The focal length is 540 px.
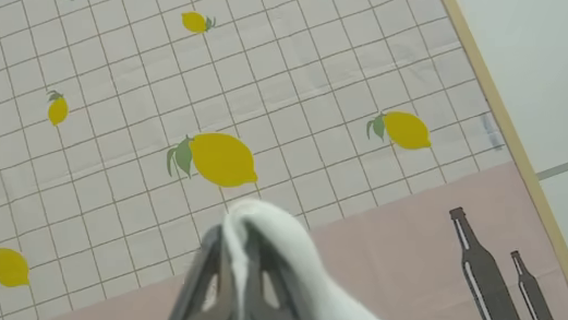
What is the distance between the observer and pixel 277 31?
795mm

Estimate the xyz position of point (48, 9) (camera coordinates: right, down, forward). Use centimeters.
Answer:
(-35.9, -23.1, 78.3)

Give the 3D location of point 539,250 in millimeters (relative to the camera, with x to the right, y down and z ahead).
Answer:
(336, 121, 740)

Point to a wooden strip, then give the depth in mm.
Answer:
(504,126), 778 mm

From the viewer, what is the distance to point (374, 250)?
727mm

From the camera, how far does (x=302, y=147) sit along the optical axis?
756mm

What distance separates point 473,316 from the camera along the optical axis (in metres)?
0.71

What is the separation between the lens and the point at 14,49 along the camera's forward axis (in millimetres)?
764

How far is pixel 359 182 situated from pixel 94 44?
43.7cm

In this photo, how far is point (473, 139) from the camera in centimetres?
77.3

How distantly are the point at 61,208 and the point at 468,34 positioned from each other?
0.63 m

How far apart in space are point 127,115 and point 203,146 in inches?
4.78

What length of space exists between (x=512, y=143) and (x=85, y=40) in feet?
2.06

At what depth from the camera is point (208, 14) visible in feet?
2.61

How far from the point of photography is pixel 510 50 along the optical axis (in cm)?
89.6
